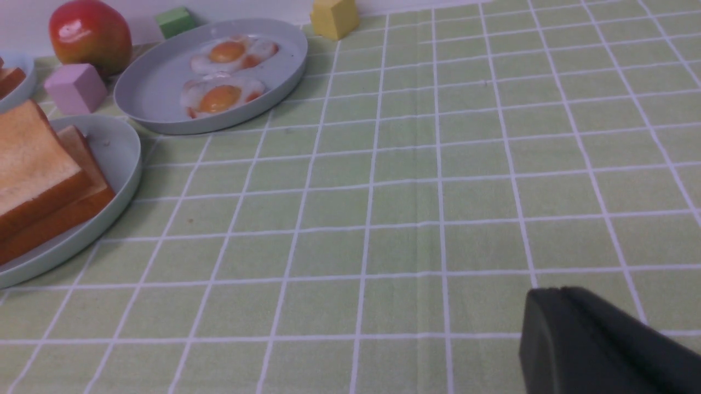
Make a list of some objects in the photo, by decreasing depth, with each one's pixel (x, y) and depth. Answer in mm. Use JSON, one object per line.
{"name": "gray plate", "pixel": [11, 59], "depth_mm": 582}
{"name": "toast slice", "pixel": [10, 78], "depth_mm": 537}
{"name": "green block", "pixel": [172, 22], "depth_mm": 530}
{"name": "fried egg", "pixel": [234, 53], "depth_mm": 506}
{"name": "gray plate", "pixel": [148, 91], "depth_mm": 489}
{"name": "red apple", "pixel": [92, 32], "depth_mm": 489}
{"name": "pink cube", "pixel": [74, 89], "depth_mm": 467}
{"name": "fried egg", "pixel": [209, 95], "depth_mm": 453}
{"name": "gray plate", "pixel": [115, 145], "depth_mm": 430}
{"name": "toast slice", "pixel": [93, 199], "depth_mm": 360}
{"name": "toast slice", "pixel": [38, 177], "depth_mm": 346}

